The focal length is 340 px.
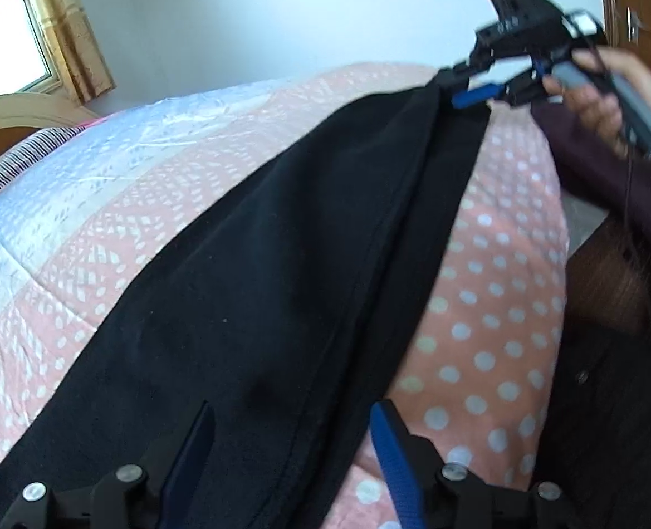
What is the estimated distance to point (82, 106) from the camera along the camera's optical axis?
138.5cm

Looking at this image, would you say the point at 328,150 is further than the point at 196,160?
No

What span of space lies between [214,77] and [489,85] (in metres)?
1.870

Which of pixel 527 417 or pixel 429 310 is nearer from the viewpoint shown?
pixel 527 417

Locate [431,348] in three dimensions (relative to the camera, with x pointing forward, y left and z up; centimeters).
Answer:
(14.0, -4.7, -3.5)

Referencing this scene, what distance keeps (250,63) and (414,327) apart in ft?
6.044

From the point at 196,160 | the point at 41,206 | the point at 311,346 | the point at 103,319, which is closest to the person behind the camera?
the point at 311,346

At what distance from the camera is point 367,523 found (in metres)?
0.095

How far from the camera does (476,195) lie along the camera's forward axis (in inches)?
8.83

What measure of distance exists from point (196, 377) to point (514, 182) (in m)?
0.269

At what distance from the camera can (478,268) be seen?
0.572 ft

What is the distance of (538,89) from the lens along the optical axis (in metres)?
0.259

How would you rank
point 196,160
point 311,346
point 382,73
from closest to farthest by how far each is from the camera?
point 311,346
point 196,160
point 382,73

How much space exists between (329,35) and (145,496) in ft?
5.348

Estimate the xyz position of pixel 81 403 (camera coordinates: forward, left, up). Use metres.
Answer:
(0.142, 0.137, -0.073)

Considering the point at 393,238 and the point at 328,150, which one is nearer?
the point at 393,238

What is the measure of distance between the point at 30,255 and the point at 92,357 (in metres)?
0.296

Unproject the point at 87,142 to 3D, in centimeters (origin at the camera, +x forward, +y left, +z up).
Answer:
(81.9, 71.3, 41.5)

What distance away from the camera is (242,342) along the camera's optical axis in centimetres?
15.5

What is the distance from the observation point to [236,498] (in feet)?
0.340

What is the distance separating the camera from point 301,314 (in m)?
0.157

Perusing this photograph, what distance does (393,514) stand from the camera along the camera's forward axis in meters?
0.096

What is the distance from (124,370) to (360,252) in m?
0.146
